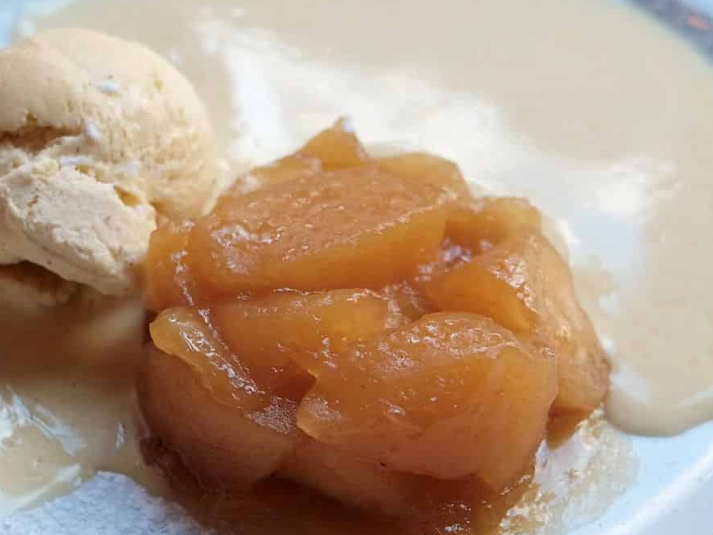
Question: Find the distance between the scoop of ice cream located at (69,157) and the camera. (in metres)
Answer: 0.391

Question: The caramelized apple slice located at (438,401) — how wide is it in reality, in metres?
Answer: 0.027

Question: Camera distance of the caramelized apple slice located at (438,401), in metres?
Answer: 0.351

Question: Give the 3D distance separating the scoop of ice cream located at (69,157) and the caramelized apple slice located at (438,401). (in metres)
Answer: 0.087

